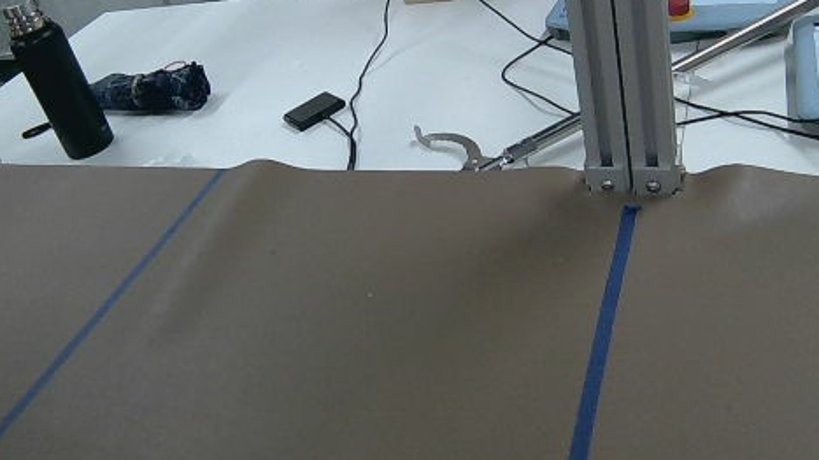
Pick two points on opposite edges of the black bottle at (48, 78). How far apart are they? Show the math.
Actual span ≈ 6.7 cm
Endpoints: (32, 87), (77, 64)
Span in pixels = √((77 - 32)² + (87 - 64)²) = 51 px
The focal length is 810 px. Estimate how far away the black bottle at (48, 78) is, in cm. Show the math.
Depth = focal length · actual span / span in pixels = 810 · 6.7 / 51 = 106.4 cm
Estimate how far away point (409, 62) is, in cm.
113.5
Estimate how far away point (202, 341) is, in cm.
60.1
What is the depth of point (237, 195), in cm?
75.6
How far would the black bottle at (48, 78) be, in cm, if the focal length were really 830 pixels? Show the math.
Depth = focal length · actual span / span in pixels = 830 · 6.7 / 51 = 109.0 cm
